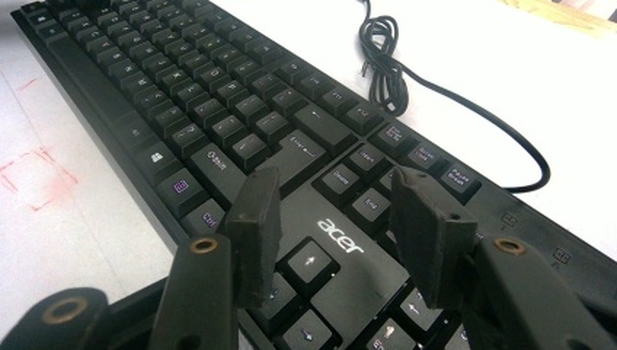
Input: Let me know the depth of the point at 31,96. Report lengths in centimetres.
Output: 21.4
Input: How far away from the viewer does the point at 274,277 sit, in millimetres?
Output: 124
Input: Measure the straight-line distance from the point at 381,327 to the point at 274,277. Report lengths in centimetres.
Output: 4.4
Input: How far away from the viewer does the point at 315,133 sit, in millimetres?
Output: 165
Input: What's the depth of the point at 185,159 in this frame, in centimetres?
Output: 16.0
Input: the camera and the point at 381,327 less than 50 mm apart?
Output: No
